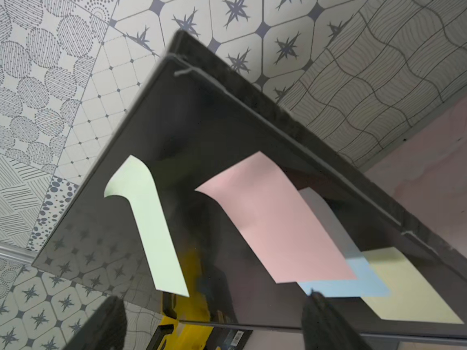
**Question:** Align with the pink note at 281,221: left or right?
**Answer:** Right.

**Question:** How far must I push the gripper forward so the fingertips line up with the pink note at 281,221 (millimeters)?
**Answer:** Approx. 48 mm.

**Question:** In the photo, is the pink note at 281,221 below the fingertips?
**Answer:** No.

